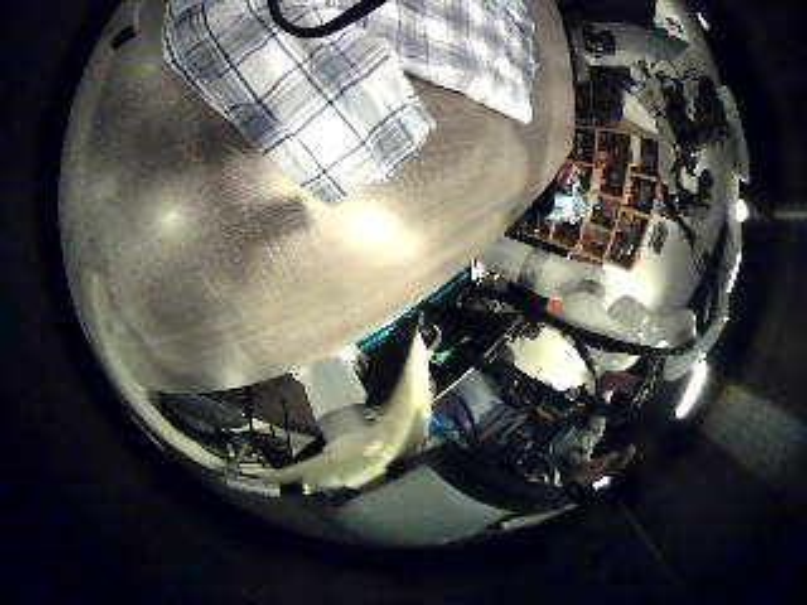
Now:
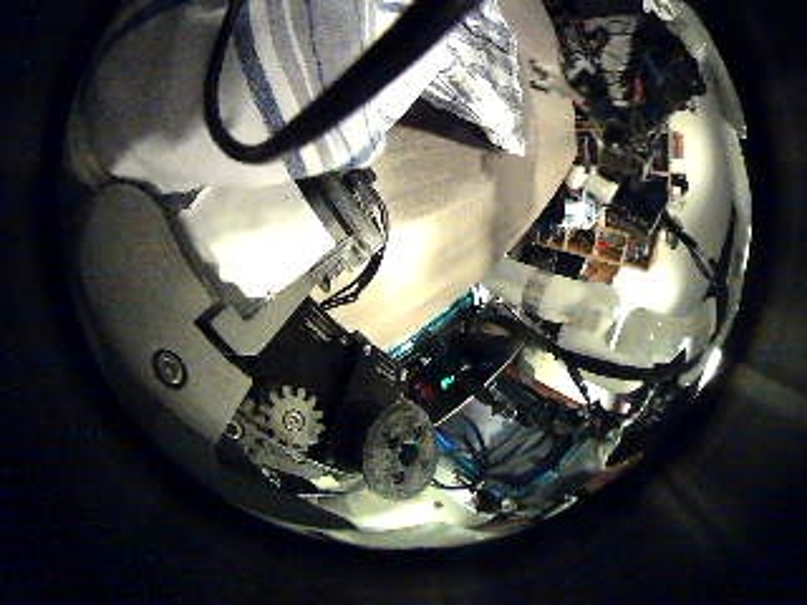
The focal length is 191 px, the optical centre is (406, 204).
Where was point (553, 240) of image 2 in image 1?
[540, 230]
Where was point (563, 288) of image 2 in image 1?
[559, 266]
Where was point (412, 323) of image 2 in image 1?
[424, 289]
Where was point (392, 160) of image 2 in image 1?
hidden
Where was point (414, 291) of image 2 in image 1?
[430, 255]
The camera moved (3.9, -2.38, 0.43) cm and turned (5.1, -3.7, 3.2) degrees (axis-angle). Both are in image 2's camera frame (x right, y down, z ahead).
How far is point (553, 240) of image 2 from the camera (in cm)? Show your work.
Match in image 1: (540, 230)
Lens distortion: too large to triangulate
Depth ~ 208.1 cm
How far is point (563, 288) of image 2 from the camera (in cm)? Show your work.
Match in image 1: (559, 266)
Lens distortion: too large to triangulate
Depth ~ 27.4 cm
